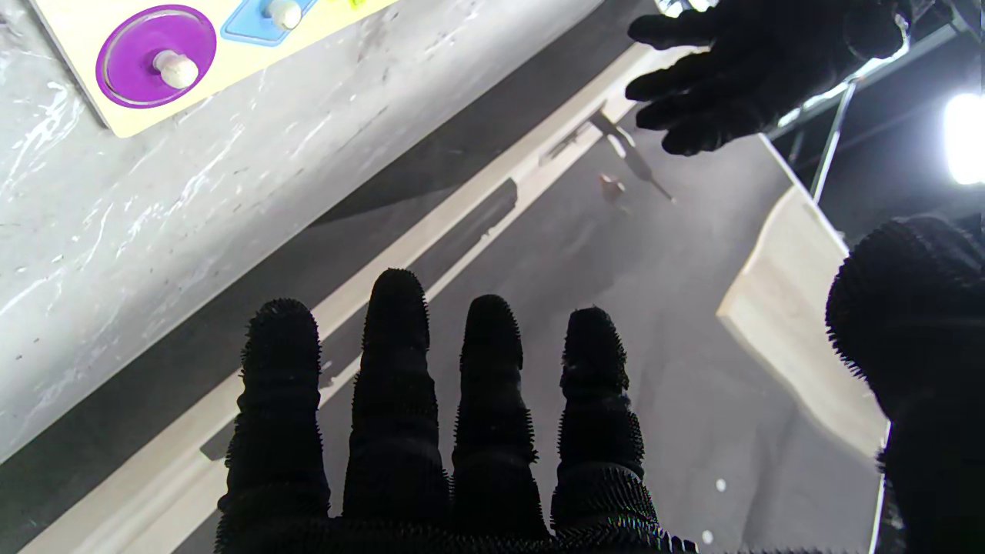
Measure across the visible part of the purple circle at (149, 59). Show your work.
Real size ≈ 4.8 cm
Edge pixels: (99, 85), (213, 28)
Apparent size = √((213 − 99)² + (85 − 28)²) = 127 px
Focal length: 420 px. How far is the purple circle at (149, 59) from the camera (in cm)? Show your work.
Distance = focal length × real size ÷ apparent size = 420 × 4.8 ÷ 127 = 15.9 cm
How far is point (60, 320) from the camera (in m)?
0.26
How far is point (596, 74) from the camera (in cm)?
79.8
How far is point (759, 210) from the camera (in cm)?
97.0
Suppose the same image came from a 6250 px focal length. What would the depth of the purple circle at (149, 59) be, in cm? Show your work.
Distance = focal length × real size ÷ apparent size = 6250 × 4.8 ÷ 127 = 236.2 cm
